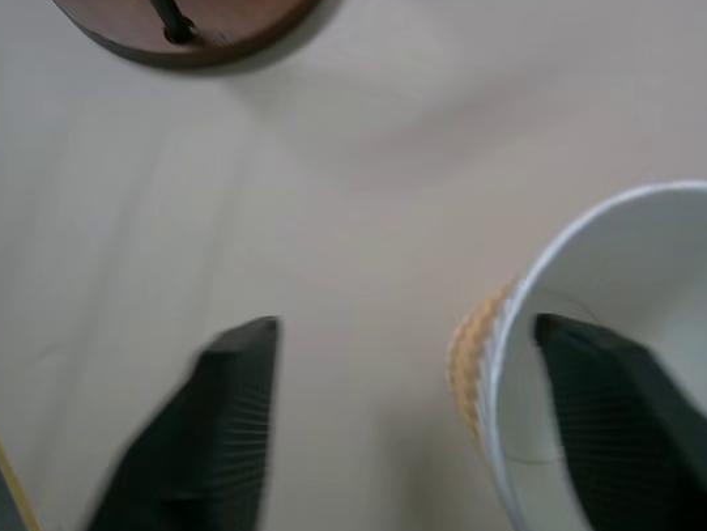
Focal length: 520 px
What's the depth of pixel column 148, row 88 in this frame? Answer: In camera coordinates, pixel column 148, row 88 has a depth of 17.7 centimeters.
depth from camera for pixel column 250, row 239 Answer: The distance from the camera to pixel column 250, row 239 is 17.1 centimeters.
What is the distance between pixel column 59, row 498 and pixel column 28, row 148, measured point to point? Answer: The straight-line distance between pixel column 59, row 498 and pixel column 28, row 148 is 11.5 centimeters.
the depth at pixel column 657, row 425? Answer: Looking through the camera, pixel column 657, row 425 is about 6.5 centimeters away.
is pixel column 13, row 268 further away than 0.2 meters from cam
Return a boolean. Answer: false
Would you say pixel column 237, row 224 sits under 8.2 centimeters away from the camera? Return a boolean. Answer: false
